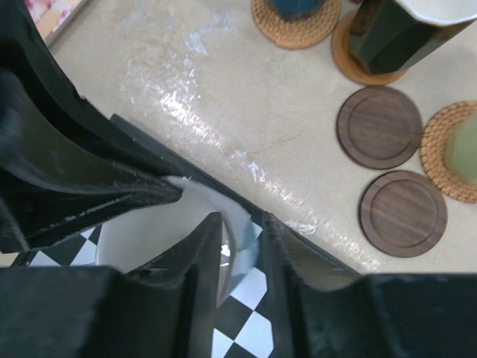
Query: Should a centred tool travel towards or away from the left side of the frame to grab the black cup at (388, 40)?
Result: Away from
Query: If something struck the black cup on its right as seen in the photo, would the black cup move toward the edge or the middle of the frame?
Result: The middle
